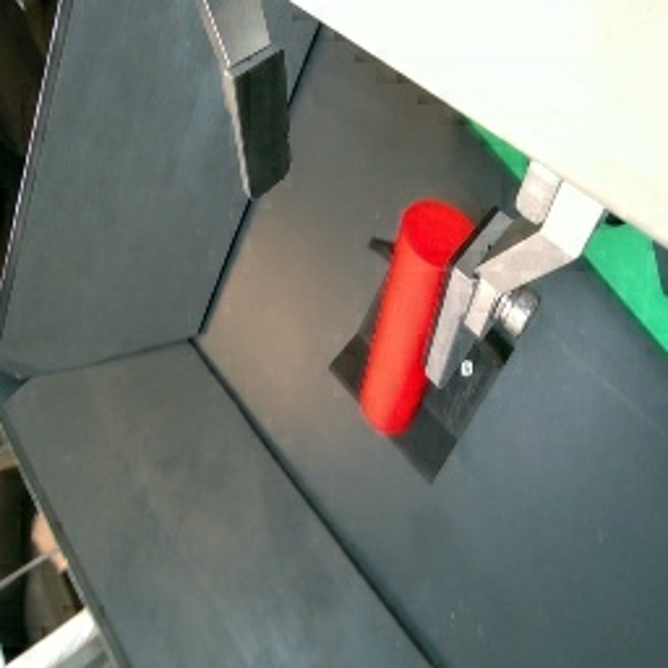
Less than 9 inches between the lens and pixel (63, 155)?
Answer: no
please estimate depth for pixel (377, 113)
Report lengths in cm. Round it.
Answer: around 38 centimetres
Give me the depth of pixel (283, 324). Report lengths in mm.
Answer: around 451 millimetres
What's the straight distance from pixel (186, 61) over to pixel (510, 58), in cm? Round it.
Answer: around 40 centimetres
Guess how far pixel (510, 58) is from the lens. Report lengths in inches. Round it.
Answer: around 3 inches
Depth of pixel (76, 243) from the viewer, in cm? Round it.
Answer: around 45 centimetres
